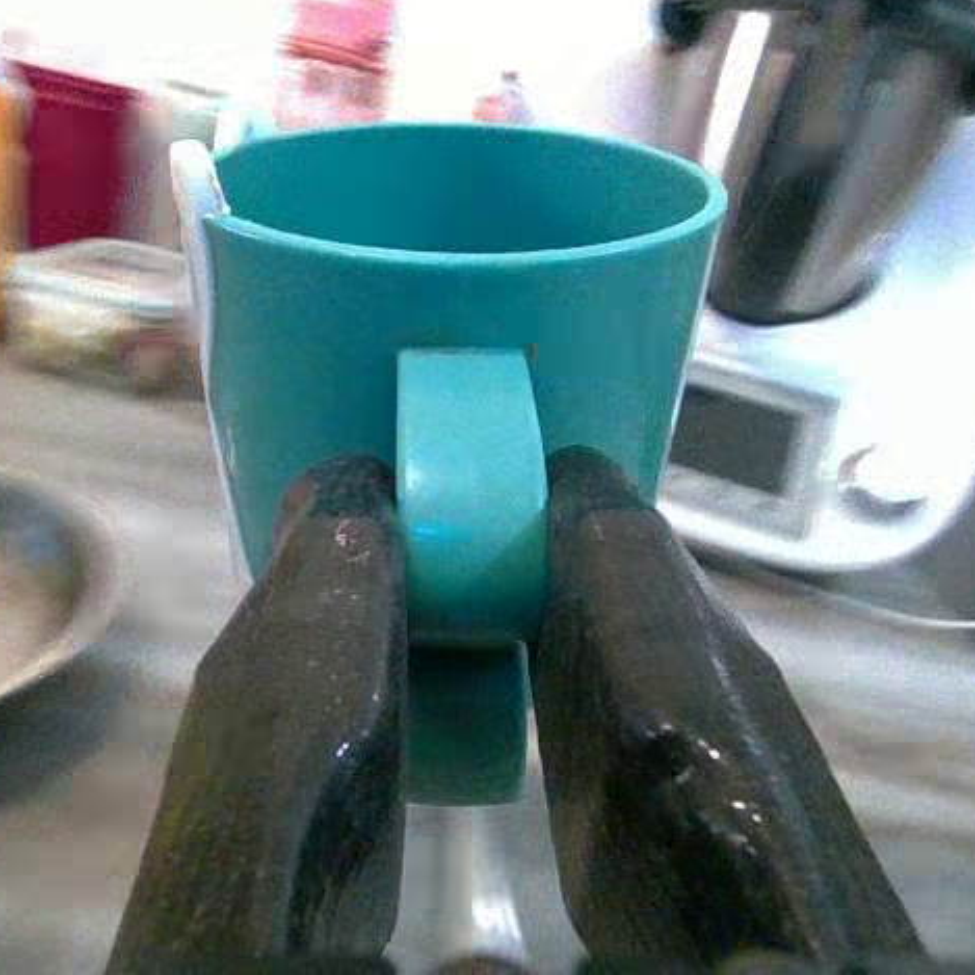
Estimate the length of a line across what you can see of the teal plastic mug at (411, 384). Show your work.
Physical size ≈ 6.8 cm
Opposite edges: (206, 384), (680, 384)
Apparent size = 680 - 206 = 474 px
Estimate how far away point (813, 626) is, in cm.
44.3
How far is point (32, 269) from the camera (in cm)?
50.7
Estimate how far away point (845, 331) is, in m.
0.502
